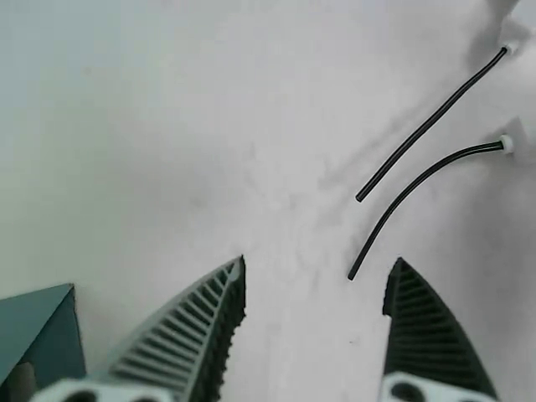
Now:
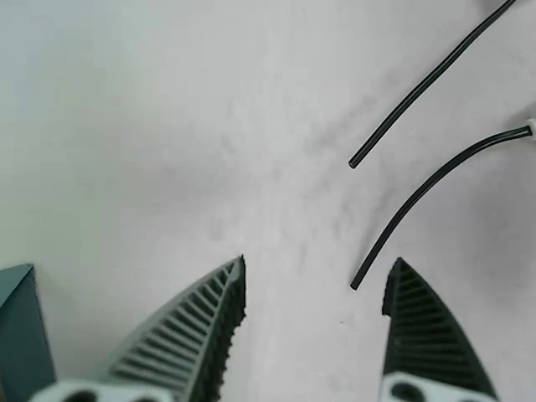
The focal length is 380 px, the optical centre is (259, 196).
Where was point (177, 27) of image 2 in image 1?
[207, 79]
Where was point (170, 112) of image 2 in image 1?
[200, 151]
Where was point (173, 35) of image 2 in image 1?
[204, 86]
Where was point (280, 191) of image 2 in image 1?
[295, 221]
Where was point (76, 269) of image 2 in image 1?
[112, 288]
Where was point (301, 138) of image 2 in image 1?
[314, 174]
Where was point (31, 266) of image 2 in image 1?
[72, 286]
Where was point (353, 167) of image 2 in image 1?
[360, 200]
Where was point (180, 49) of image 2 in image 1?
[210, 98]
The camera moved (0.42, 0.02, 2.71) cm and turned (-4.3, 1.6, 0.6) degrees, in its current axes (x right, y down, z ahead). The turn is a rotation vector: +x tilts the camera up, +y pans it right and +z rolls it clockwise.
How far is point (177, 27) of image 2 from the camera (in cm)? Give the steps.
Same point in image 1: (207, 79)
Lens distortion: small
Without the rotation = (207, 79) rotated by (4.3, -1.6, -0.6) degrees = (193, 47)
Parallax in y = 47 - 27 = 20 px
Pixels from centre = 47 - 196 = -149 px
Depth = (focal length * move down - pixels from centre * move ahead) / parallax = (380 * 0.02 - (-149) * 2.71) / 20 = (7.6 - (-403.79)) / 20 = 411.39 / 20 = 20.6 cm
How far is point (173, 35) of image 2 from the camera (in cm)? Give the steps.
Same point in image 1: (204, 86)
Lens distortion: small
Without the rotation = (204, 86) rotated by (4.3, -1.6, -0.6) degrees = (190, 54)
Parallax in y = 54 - 35 = 19 px
Pixels from centre = 54 - 196 = -142 px
Depth = (focal length * move down - pixels from centre * move ahead) / parallax = (380 * 0.02 - (-142) * 2.71) / 19 = (7.6 - (-384.82)) / 19 = 392.42 / 19 = 20.7 cm
